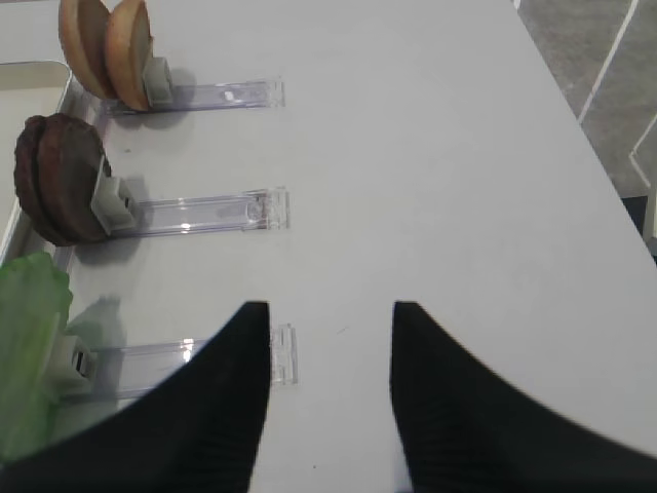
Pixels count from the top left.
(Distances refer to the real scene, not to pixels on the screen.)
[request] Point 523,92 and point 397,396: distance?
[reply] 451 mm
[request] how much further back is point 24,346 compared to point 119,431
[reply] 208 mm
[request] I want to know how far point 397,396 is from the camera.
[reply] 107 mm
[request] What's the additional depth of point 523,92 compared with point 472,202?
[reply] 78 mm
